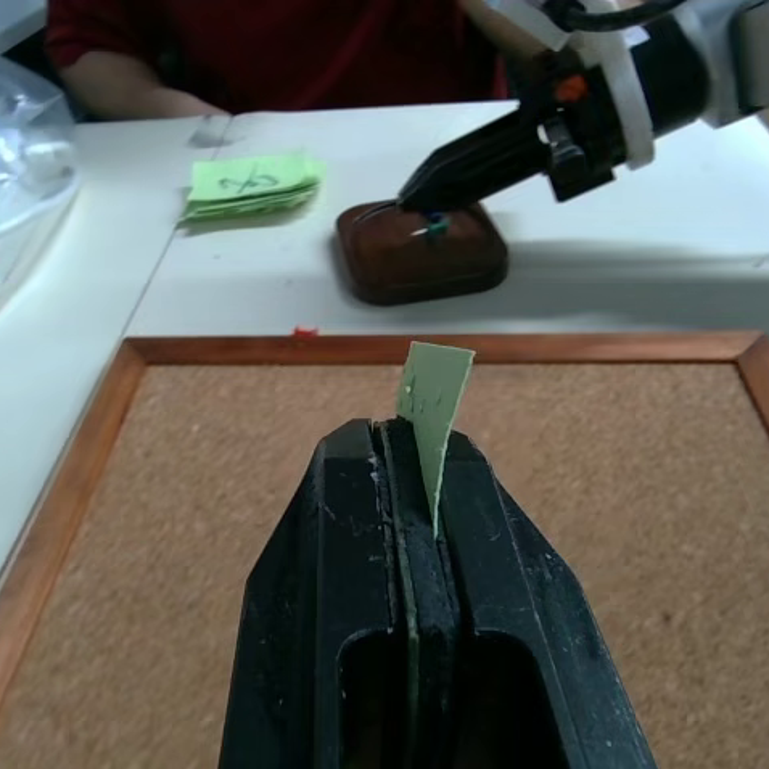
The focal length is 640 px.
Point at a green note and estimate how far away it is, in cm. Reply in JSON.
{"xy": [264, 184], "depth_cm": 42.7}
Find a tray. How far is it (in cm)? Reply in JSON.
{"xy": [671, 462], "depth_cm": 23.7}
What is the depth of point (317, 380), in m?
0.288
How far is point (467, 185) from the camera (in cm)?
32.6
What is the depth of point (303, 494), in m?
0.077
